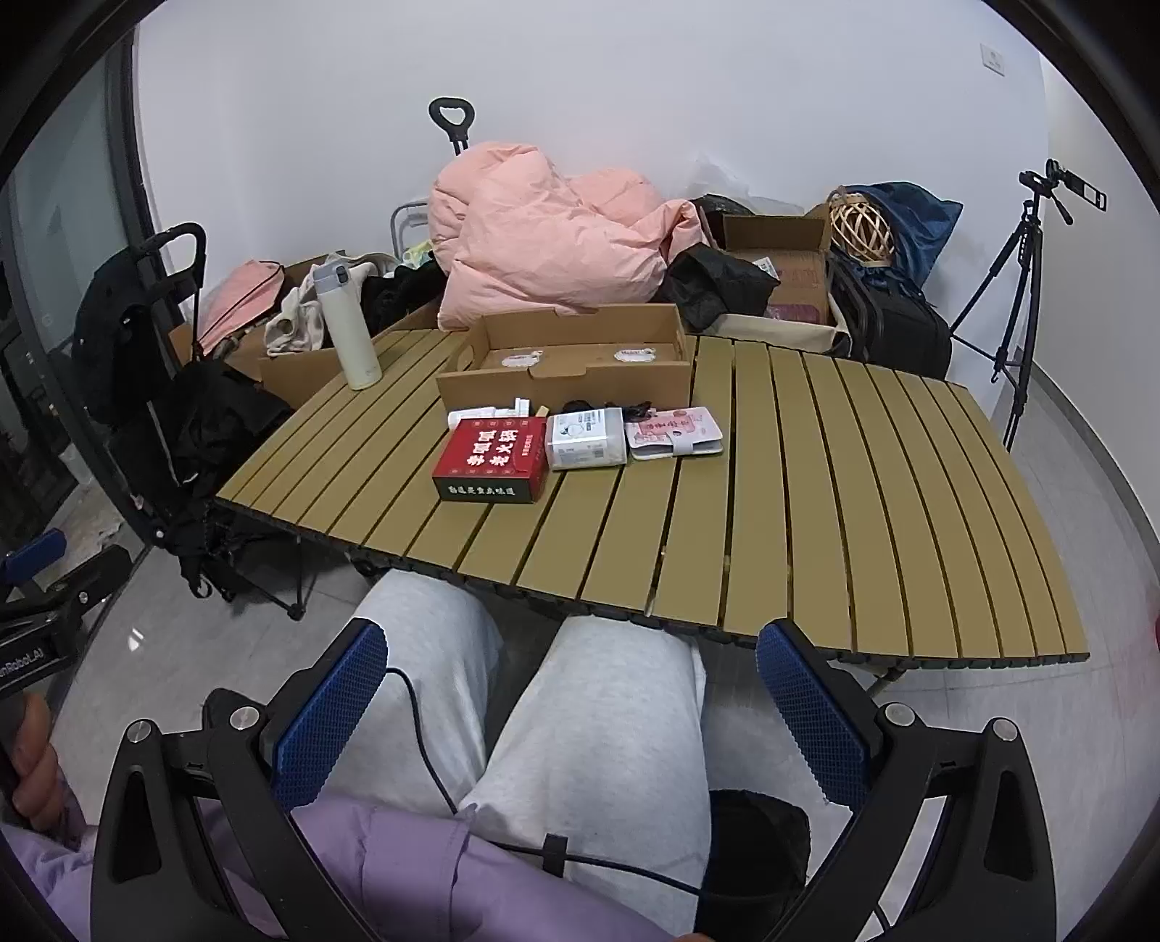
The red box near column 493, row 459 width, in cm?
A gripper closing on the red box near column 493, row 459 needs an opening of about 11.4 cm.
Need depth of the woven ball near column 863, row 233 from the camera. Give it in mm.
Relative to the camera, the woven ball near column 863, row 233 sits at a depth of 759 mm.
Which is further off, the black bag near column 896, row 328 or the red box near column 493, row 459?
Measured from the camera, the farther of the black bag near column 896, row 328 and the red box near column 493, row 459 is the black bag.
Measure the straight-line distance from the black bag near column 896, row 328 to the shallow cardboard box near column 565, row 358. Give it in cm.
The 3D distance between the black bag near column 896, row 328 and the shallow cardboard box near column 565, row 358 comes to 68.3 cm.
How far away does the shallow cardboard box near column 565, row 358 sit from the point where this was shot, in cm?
In this image, the depth of the shallow cardboard box near column 565, row 358 is roughly 66.4 cm.
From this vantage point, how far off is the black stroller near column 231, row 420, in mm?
In camera coordinates, the black stroller near column 231, row 420 has a depth of 768 mm.
